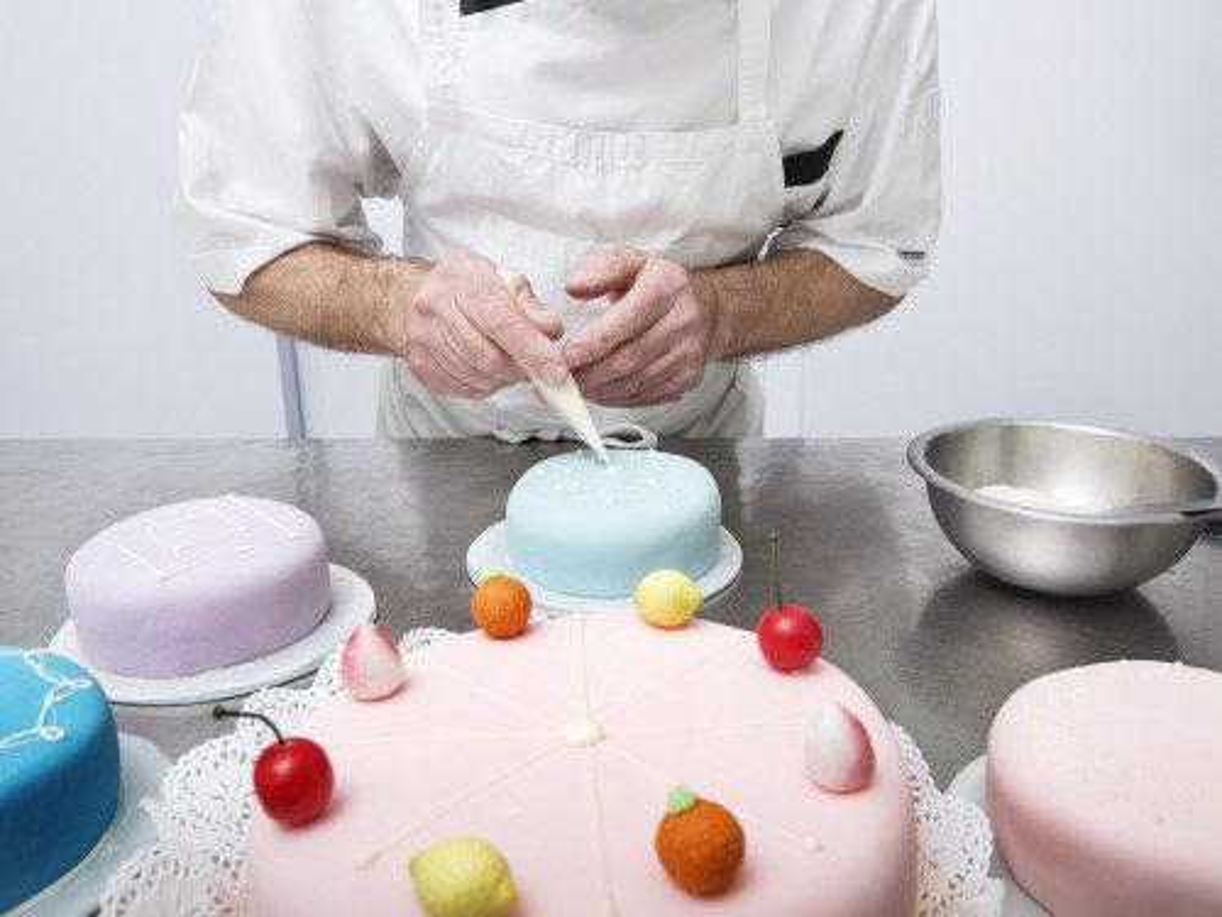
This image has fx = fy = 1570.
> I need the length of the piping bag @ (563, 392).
0.18 metres
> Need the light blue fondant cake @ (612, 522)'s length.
0.17 metres
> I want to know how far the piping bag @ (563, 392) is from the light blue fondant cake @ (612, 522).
0.13 metres
